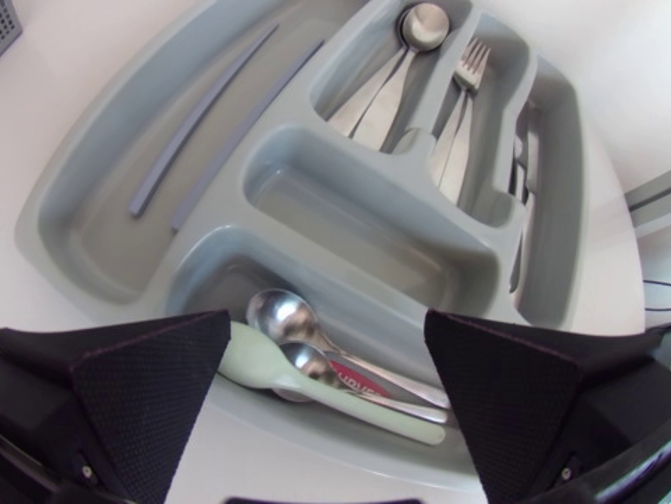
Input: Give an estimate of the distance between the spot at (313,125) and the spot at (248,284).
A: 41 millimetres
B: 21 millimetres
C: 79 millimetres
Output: C
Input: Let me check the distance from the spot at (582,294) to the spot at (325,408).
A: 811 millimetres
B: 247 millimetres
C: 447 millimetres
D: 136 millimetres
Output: B
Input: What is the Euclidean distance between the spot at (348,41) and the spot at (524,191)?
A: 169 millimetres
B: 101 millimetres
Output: A
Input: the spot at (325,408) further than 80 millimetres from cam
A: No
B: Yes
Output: B
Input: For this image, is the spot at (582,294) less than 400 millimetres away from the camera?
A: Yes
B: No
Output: A
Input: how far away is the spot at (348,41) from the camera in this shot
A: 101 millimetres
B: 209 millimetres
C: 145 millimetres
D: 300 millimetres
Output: C
